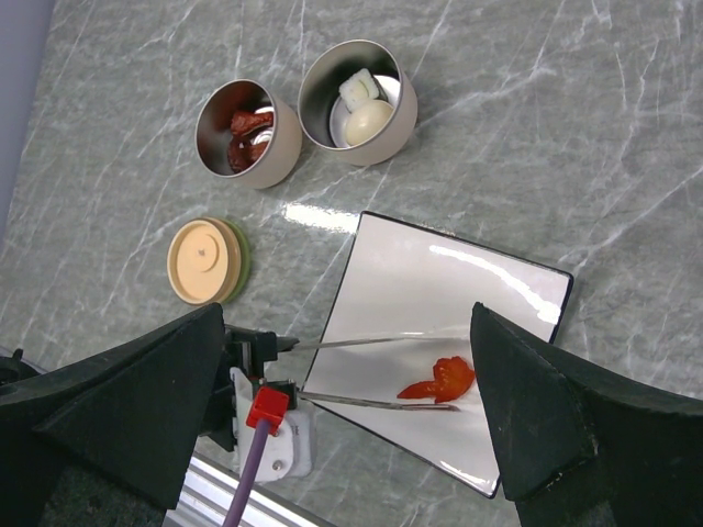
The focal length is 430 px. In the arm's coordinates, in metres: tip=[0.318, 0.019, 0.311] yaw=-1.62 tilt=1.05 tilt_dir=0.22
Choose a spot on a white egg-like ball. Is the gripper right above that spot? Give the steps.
White egg-like ball: pixel (369, 118)
Where the gripper would land: (485, 312)
Gap right in the picture ~ -0.103 m
Gap up in the picture ~ 0.198 m
Picture right, in the arm's axes = (cos(yaw), sin(yaw)) = (cos(-1.62), sin(-1.62)) = (-0.049, -0.999)
Picture up, in the arm's axes = (-sin(yaw), cos(yaw)) = (0.999, -0.049)
Move = gap right * picture right + gap up * picture up = -0.103 * (-0.049, -0.999) + 0.198 * (0.999, -0.049) = (0.203, 0.093) m
New position = tip + move = (0.318, 0.019) + (0.203, 0.093) = (0.521, 0.112) m
Length of the move = sqrt(0.203**2 + 0.093**2) = 0.223 m
Lined up (within 0.02 m)? 0.223 >= 0.02, so no
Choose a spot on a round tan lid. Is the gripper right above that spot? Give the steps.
Round tan lid: pixel (199, 255)
Where the gripper would land: (485, 312)
Gap right in the picture ~ -0.341 m
Gap up in the picture ~ 0.069 m
Picture right, in the arm's axes = (cos(yaw), sin(yaw)) = (cos(-1.62), sin(-1.62)) = (-0.049, -0.999)
Picture up, in the arm's axes = (-sin(yaw), cos(yaw)) = (0.999, -0.049)
Move = gap right * picture right + gap up * picture up = -0.341 * (-0.049, -0.999) + 0.069 * (0.999, -0.049) = (0.086, 0.337) m
New position = tip + move = (0.318, 0.019) + (0.086, 0.337) = (0.404, 0.356) m
Length of the move = sqrt(0.086**2 + 0.337**2) = 0.348 m
Lined up (within 0.02 m)? 0.348 >= 0.02, so no
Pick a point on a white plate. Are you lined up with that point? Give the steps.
White plate: pixel (413, 279)
Where the gripper would land: (485, 312)
Gap right in the picture ~ -0.068 m
Gap up in the picture ~ 0.033 m
Picture right, in the arm's axes = (cos(yaw), sin(yaw)) = (cos(-1.62), sin(-1.62)) = (-0.049, -0.999)
Picture up, in the arm's axes = (-sin(yaw), cos(yaw)) = (0.999, -0.049)
Move = gap right * picture right + gap up * picture up = -0.068 * (-0.049, -0.999) + 0.033 * (0.999, -0.049) = (0.036, 0.066) m
New position = tip + move = (0.318, 0.019) + (0.036, 0.066) = (0.354, 0.085) m
Length of the move = sqrt(0.036**2 + 0.066**2) = 0.075 m
Lined up (within 0.02 m)? 0.075 >= 0.02, so no
